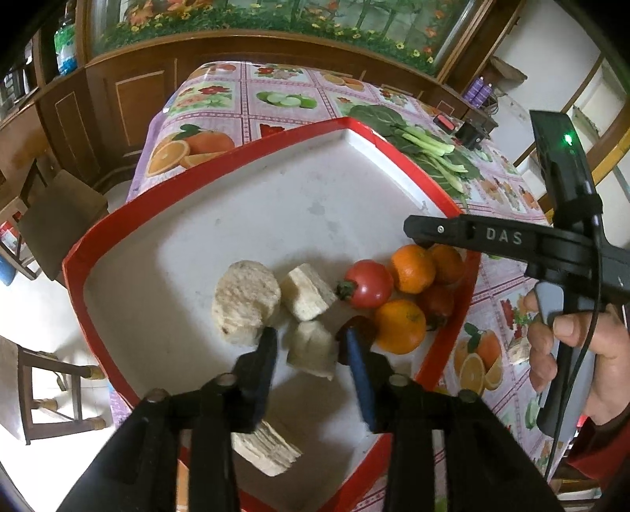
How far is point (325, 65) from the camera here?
80.1 cm

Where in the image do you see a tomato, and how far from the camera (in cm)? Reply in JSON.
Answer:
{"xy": [367, 283], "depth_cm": 14.0}

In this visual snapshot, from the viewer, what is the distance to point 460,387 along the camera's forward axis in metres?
0.16

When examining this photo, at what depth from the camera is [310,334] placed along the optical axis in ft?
0.37

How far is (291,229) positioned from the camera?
171mm

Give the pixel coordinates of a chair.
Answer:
(58, 213)

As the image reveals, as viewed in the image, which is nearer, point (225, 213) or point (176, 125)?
point (225, 213)

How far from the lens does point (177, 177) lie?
0.420 feet

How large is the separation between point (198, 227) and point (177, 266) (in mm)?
31

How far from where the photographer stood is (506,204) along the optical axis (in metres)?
0.35

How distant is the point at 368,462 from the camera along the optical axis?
0.10m

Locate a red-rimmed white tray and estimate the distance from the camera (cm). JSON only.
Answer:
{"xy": [220, 186], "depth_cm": 16.2}

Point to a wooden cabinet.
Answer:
(130, 97)

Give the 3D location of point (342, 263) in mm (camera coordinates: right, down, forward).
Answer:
(22, -5, 171)

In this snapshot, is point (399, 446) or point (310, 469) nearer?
point (399, 446)

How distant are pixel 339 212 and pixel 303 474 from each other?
189mm

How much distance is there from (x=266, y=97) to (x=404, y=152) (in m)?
0.20

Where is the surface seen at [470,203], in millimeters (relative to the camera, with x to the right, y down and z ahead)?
(232, -99, 287)

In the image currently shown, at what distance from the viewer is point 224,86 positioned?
0.812ft

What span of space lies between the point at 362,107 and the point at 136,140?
1.11 meters

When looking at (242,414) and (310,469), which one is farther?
(310,469)

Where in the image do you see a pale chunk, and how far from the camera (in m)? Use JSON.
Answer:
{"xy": [311, 349], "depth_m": 0.109}
